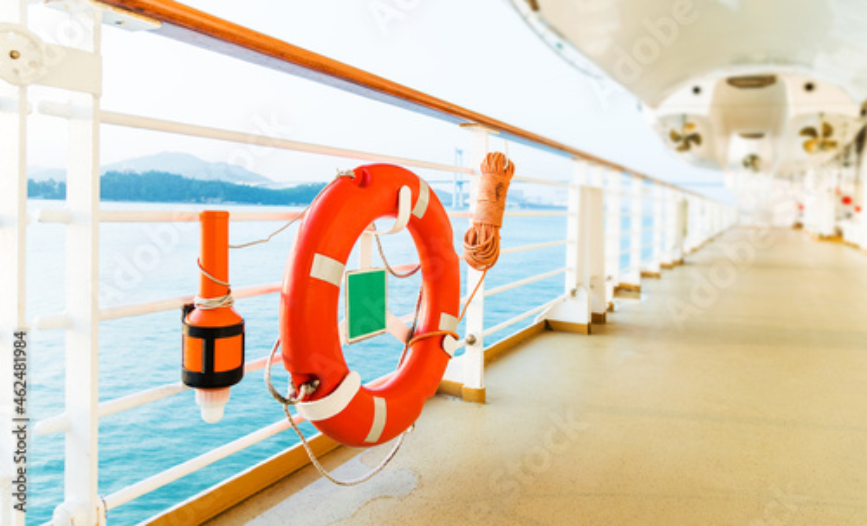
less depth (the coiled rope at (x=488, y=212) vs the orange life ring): orange life ring
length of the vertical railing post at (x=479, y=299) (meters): 1.1
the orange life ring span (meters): 0.7
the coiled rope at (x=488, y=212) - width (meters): 0.1
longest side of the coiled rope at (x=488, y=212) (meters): 0.4
